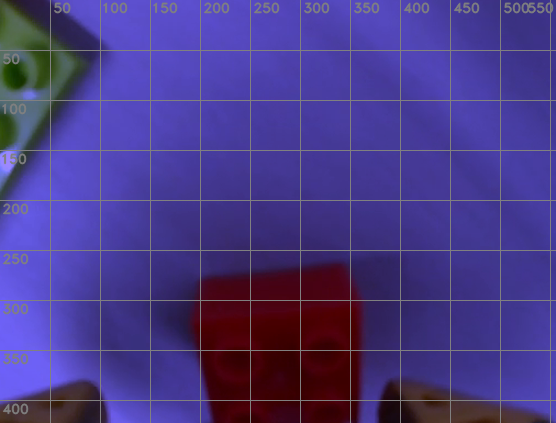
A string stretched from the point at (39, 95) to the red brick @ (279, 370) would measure 71 millimetres.
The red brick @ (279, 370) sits 86 millimetres from the camera.
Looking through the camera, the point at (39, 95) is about 77 millimetres away.
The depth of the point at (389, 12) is 86 millimetres.
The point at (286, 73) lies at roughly 89 millimetres from the camera.
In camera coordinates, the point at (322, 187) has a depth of 96 millimetres.
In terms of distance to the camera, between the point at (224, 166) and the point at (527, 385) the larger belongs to the point at (527, 385).
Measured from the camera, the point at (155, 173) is 93 millimetres away.
